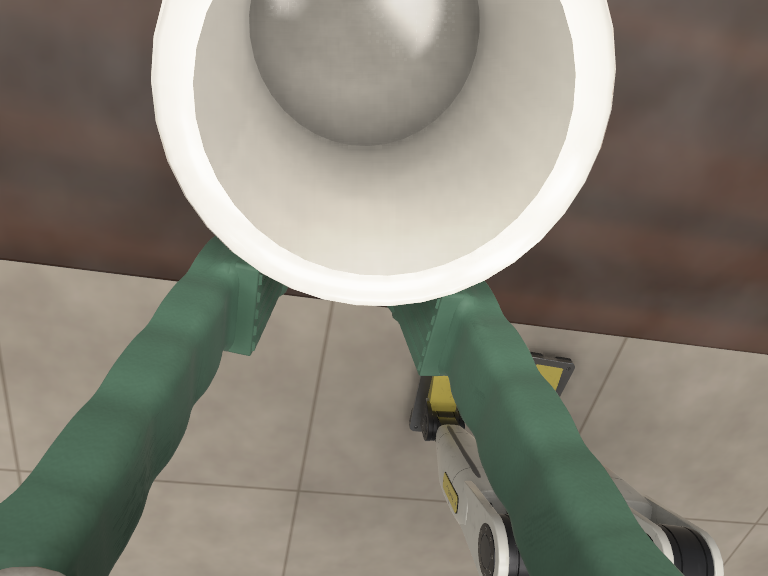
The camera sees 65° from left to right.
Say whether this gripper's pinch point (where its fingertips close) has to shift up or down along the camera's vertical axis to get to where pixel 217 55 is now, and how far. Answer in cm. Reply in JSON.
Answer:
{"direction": "up", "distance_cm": 4.2}

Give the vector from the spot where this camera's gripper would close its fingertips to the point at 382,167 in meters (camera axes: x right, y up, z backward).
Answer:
(0.011, 0.028, -0.019)

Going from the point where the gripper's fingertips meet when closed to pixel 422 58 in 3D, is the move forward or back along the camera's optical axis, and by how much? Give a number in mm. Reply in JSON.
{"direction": "forward", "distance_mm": 24}

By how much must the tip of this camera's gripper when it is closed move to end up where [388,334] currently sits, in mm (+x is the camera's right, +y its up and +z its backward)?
(20, -102, -1003)

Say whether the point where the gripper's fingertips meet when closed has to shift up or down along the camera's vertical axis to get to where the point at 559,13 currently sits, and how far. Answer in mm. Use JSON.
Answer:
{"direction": "up", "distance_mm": 41}

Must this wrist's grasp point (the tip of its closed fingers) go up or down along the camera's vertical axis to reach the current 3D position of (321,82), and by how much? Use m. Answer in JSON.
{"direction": "up", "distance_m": 0.057}

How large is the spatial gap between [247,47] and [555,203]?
11.1 centimetres

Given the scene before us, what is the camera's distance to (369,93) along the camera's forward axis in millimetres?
205

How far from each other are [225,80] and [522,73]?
74mm

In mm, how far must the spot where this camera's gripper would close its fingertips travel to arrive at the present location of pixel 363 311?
973

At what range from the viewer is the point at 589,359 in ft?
4.103

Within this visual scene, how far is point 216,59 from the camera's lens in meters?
0.136

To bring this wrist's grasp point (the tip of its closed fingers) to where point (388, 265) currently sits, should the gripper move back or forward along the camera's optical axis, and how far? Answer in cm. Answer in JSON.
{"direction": "back", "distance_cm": 3.4}

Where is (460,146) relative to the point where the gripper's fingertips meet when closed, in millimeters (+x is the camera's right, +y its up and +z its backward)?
(34, 31, -4)

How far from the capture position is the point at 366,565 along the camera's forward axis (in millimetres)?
1563

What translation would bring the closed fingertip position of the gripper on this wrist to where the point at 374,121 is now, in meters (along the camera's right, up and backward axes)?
(0.008, 0.047, -0.034)

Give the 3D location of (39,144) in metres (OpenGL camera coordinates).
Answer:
(-0.119, 0.049, -0.208)

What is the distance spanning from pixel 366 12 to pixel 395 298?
0.341 feet

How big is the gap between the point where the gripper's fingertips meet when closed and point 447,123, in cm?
5.9

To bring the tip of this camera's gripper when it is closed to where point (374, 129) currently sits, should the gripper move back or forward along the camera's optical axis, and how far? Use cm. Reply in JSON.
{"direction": "forward", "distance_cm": 3.5}
